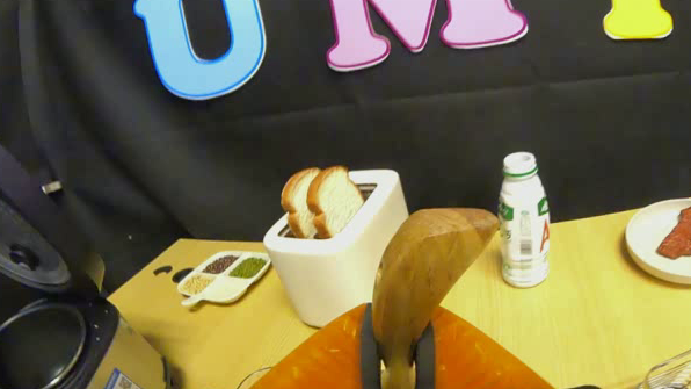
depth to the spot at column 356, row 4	569 mm
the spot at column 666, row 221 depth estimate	415 mm
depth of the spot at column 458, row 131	632 mm
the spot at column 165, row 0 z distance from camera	602 mm
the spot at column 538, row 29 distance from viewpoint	515 mm
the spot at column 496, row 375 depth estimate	86 mm
